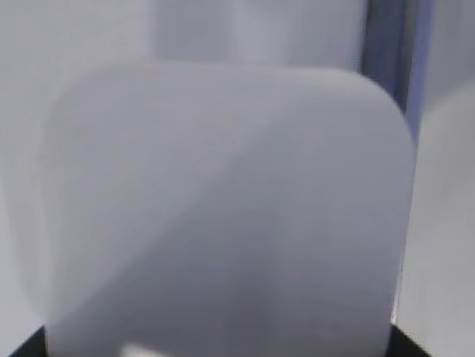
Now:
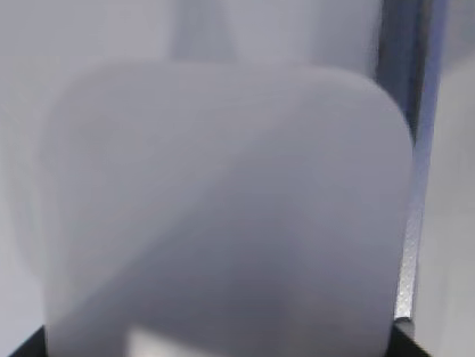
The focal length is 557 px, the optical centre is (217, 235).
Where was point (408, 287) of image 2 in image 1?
hidden
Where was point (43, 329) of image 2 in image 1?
on the gripper
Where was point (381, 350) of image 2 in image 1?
on the gripper
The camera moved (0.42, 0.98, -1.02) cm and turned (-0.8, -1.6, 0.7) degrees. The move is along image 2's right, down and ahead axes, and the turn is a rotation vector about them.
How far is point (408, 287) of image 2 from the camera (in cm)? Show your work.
In image 1: hidden, so can't triangulate
Depth ≈ 19.1 cm
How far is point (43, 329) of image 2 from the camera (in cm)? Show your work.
In image 1: it moves with the camera, so can't triangulate
Depth ≈ 11.3 cm
